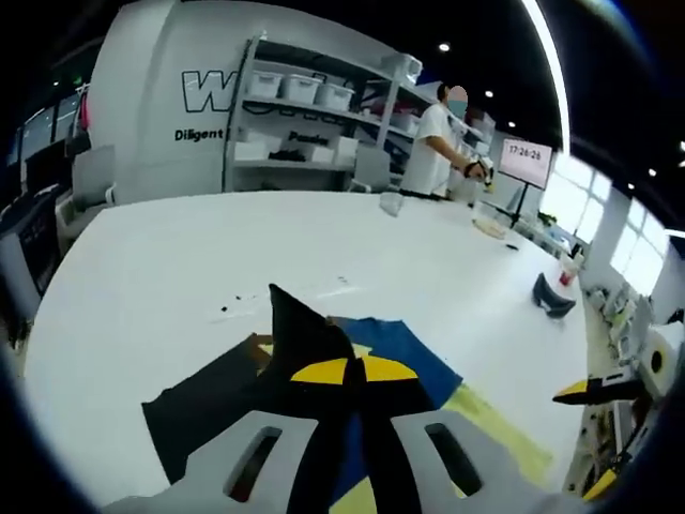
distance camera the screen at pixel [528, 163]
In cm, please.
~134.3 centimeters.

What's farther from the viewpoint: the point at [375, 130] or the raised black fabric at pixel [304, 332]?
The point at [375, 130].

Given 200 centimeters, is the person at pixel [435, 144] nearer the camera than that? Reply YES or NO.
YES.

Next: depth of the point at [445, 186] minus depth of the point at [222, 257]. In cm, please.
~103.7 centimeters.

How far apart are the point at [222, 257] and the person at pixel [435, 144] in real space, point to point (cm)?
~130.0 centimeters.

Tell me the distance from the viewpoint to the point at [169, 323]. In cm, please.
~24.5 centimeters.

